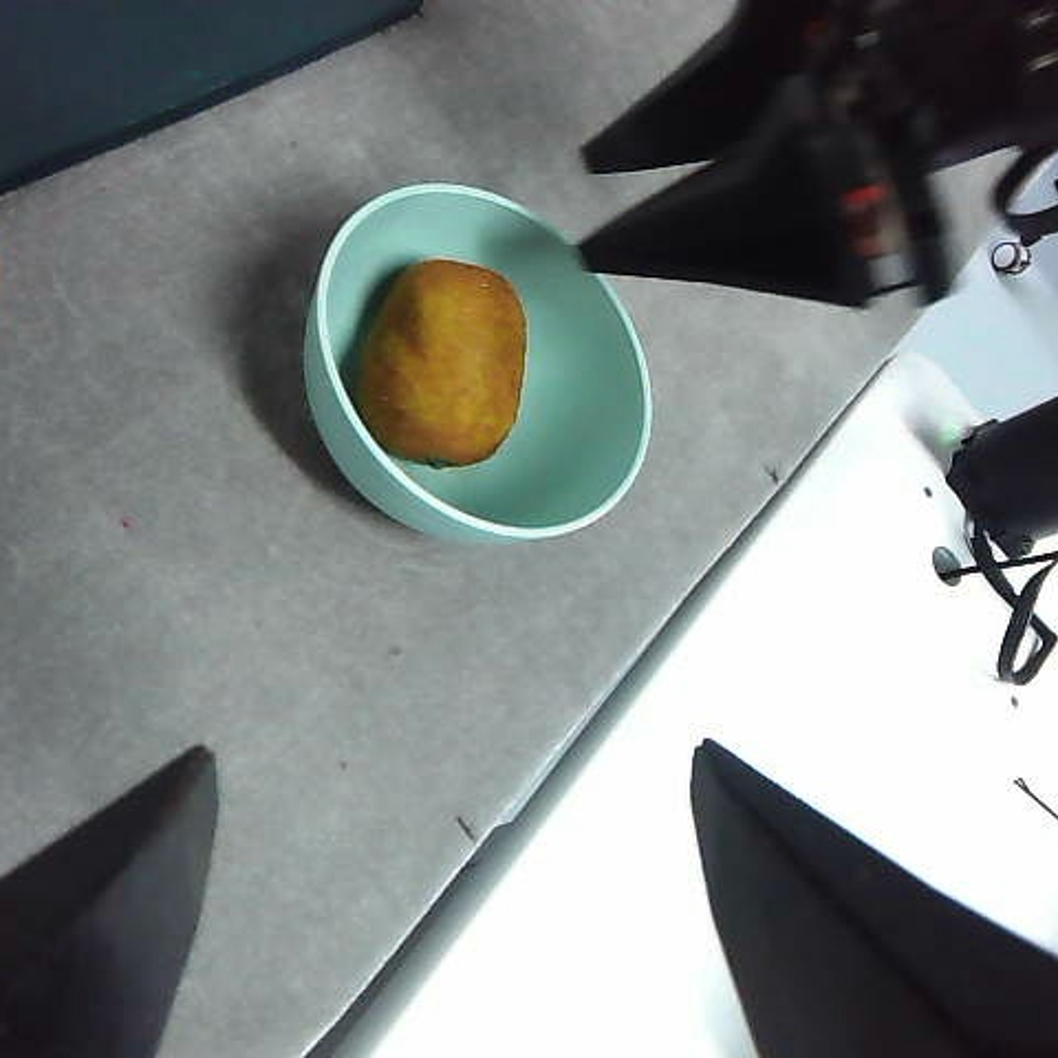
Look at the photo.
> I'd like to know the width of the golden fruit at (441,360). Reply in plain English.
Around 0.056 metres across.
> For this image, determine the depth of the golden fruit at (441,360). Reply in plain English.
That's 0.316 metres.
